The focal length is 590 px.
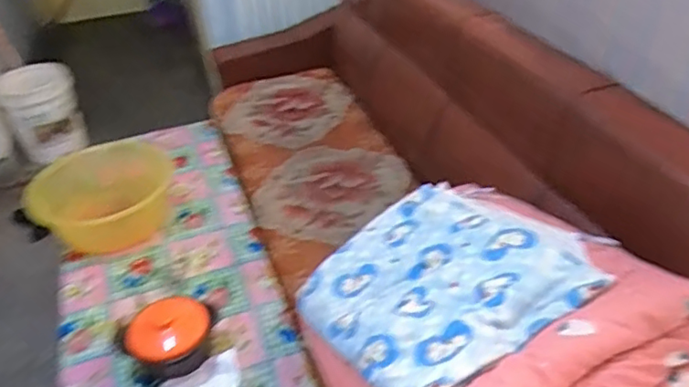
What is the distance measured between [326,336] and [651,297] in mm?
523

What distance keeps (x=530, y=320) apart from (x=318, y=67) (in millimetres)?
1664

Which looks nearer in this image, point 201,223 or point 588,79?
point 588,79

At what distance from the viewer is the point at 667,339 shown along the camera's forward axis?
813 millimetres

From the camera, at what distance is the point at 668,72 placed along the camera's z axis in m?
1.270

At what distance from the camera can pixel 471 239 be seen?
3.431 ft

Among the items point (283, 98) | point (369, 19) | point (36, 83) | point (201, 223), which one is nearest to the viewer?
point (201, 223)

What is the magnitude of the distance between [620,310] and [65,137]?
92.35 inches

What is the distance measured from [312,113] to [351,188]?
0.408m

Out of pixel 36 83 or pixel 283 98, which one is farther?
pixel 36 83

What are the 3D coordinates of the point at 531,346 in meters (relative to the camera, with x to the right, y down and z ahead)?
(0.256, 0.209, 0.810)

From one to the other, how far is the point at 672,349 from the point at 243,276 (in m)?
0.894

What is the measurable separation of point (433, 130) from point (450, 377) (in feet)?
3.700

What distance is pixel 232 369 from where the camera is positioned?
46.93 inches

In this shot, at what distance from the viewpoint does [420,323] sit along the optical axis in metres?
0.935

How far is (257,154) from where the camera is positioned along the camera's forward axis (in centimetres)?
202.4

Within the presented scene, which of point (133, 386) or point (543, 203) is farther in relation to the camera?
point (543, 203)

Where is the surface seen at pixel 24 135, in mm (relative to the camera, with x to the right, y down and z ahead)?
(-1330, -241, 2457)

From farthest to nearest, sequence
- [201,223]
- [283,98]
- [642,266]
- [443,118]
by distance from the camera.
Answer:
[283,98] → [443,118] → [201,223] → [642,266]

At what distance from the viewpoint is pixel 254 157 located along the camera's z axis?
201.6 centimetres

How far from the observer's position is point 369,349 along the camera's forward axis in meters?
0.948

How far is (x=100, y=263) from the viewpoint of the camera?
56.98 inches

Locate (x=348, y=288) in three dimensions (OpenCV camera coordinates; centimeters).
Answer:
(0.8, 17.9, 110.7)
